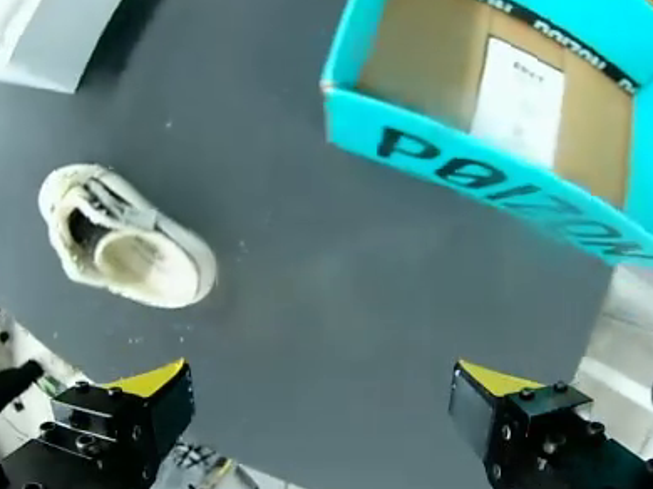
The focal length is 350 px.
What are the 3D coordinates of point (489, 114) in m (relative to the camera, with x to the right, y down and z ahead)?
(0.189, -0.149, 0.358)

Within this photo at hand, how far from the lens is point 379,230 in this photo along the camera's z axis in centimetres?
37.1

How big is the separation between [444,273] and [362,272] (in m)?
0.090

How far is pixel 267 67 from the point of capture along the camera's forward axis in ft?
1.216

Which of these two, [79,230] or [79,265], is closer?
[79,265]

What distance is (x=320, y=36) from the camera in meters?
0.367

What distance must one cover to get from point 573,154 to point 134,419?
478mm

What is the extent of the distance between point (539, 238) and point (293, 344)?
1.017 feet

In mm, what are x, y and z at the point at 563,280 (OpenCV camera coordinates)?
(290, 44, 362)

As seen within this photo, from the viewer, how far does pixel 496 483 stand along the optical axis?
69 mm

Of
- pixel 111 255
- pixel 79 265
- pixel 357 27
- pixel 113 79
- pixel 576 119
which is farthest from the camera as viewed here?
pixel 113 79

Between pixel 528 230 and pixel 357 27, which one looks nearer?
pixel 357 27

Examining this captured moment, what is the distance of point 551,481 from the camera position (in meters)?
0.046

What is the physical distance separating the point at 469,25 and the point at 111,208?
465 millimetres

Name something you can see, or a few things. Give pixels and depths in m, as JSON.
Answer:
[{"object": "white paper slip", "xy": [518, 81], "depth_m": 0.354}]

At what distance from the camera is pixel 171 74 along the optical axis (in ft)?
1.232

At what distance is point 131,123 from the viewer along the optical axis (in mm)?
379

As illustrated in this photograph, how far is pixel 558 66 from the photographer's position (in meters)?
0.347
